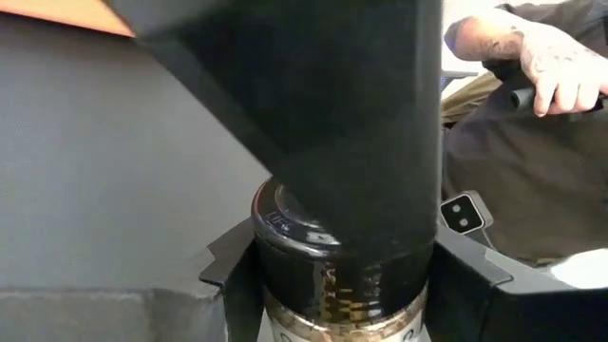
(1) If I drew a straight line from the jar seen at [328, 286] to the point at [243, 213], how long would it be?
A) 20.8 cm
B) 34.2 cm
Solution: A) 20.8 cm
(2) Tell me if the point at [427, 257] is nearer to the camera than 3.7 cm.
A) No
B) Yes
Solution: A) No
(3) How far away does the jar seen at [328, 286] sit from the point where this was shot?
A) 1.3 cm
B) 2.2 cm
C) 6.3 cm
D) 3.7 cm
Solution: C) 6.3 cm
(4) Which is further off, the point at [456, 236] or the point at [47, 161]?
A) the point at [47, 161]
B) the point at [456, 236]
Solution: A) the point at [47, 161]
(5) The point at [136, 264] — depth?
A) 33.2 cm
B) 20.4 cm
Solution: B) 20.4 cm
(6) Which object, the point at [413, 286] or the point at [173, 246], has more distance to the camera?
A) the point at [173, 246]
B) the point at [413, 286]
Solution: A) the point at [173, 246]
(7) How far is the point at [173, 246] to the point at [427, 257]?
A) 28.1 cm
B) 19.7 cm
C) 40.0 cm
Solution: B) 19.7 cm
